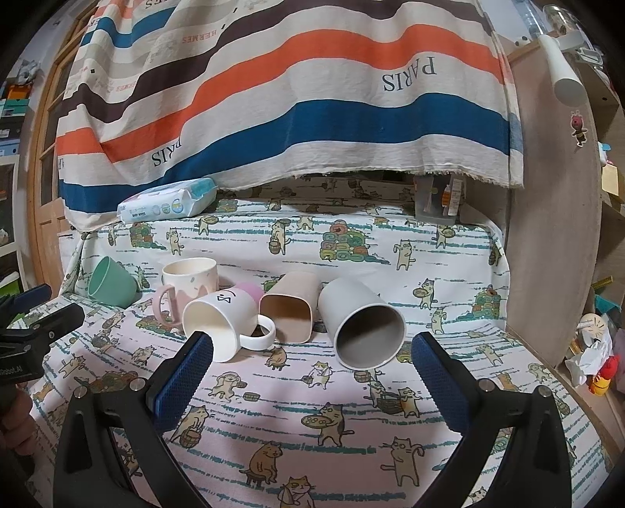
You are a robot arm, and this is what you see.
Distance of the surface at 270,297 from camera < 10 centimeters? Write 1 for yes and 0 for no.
0
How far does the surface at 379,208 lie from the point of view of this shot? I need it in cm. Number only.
43.2
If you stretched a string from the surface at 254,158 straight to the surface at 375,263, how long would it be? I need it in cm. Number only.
27.2
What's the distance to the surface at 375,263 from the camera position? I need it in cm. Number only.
36.7
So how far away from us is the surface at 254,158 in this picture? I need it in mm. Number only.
384
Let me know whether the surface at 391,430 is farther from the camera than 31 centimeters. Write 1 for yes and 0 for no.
0
